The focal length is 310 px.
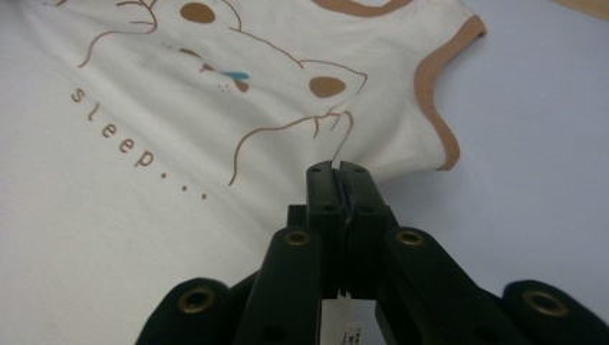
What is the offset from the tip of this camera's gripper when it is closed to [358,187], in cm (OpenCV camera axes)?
(0.6, -0.2, -2.5)

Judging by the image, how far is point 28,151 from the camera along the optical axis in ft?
0.56

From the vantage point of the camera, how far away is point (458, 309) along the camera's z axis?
0.05 meters

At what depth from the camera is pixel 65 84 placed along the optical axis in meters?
0.19

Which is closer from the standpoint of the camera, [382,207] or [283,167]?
[382,207]

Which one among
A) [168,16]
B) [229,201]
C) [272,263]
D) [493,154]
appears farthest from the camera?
[168,16]

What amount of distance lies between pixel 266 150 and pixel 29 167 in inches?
5.19

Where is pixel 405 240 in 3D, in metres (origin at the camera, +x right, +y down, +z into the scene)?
(0.023, 0.016, 0.072)

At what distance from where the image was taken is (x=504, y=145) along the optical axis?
177mm

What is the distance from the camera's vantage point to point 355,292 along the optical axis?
3.12 inches

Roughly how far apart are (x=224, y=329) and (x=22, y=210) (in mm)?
162

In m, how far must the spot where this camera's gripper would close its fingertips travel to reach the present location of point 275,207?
0.03

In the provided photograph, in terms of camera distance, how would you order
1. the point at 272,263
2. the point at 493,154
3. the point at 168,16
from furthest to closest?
the point at 168,16 → the point at 493,154 → the point at 272,263

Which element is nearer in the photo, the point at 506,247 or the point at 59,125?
the point at 506,247

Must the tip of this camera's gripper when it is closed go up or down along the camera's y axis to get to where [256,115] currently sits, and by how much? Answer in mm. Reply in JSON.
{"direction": "up", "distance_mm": 36}

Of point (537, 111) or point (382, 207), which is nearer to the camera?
point (382, 207)

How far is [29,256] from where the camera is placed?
145mm

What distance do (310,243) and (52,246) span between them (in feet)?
0.47

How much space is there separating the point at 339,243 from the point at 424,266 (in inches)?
0.90

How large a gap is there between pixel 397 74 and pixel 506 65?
78mm

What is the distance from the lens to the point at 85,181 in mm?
163

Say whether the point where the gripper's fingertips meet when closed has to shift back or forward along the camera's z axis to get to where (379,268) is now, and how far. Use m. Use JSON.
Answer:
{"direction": "back", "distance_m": 0.036}

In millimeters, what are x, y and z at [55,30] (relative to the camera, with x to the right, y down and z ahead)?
(-160, -91, 200)

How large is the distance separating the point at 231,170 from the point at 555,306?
0.13m

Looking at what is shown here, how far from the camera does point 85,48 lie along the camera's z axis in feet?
0.63

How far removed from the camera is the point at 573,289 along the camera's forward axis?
0.461 feet

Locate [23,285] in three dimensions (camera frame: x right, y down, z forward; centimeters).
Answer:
(-12.5, 5.1, 13.9)
